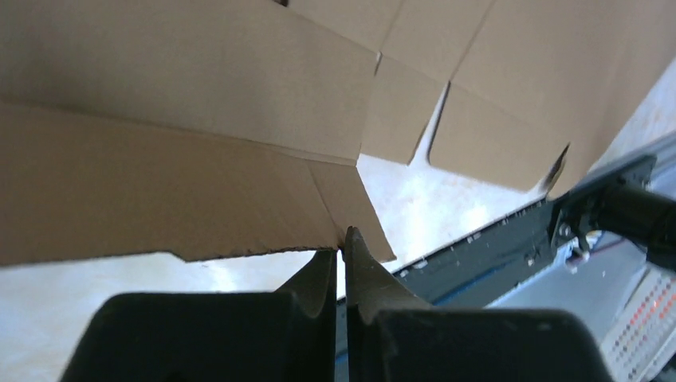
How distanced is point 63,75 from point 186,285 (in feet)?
0.392

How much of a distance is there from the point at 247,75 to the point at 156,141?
5.0 centimetres

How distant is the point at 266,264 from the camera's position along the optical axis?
0.712 ft

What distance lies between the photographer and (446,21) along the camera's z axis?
0.202 metres

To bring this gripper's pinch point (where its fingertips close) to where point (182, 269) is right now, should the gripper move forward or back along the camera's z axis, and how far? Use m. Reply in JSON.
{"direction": "forward", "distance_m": 0.039}

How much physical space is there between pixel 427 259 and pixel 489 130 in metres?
0.120

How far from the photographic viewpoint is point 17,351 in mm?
165

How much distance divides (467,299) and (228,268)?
0.627 feet

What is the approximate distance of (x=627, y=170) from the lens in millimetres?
415

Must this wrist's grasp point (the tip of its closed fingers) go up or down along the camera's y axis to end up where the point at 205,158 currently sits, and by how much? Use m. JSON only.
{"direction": "up", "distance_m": 0.033}

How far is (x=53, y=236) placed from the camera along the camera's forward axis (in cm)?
9.2

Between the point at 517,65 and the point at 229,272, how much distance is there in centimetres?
24.3

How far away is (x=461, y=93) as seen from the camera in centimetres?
23.4

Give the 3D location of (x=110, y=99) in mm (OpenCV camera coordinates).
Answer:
(-95, -38, 139)

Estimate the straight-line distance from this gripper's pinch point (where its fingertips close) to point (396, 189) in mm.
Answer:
105

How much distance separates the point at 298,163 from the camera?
18.8cm

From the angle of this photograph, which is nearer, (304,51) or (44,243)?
(44,243)

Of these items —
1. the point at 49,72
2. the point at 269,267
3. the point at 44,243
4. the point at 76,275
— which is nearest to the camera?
the point at 44,243

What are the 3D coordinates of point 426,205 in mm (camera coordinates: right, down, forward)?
(64, 11, 269)

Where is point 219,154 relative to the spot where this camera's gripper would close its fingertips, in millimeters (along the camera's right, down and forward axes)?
(-57, -36, 9)

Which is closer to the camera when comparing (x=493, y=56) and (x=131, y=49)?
(x=131, y=49)

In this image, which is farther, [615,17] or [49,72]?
[615,17]

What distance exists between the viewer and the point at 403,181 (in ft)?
0.801

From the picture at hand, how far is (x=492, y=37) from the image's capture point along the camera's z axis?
22.5 cm

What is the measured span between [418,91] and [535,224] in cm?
24.5

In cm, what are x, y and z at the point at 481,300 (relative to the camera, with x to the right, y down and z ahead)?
(1.4, 1.1, 3.4)

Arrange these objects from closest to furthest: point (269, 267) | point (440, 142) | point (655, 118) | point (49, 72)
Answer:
point (49, 72) → point (269, 267) → point (440, 142) → point (655, 118)
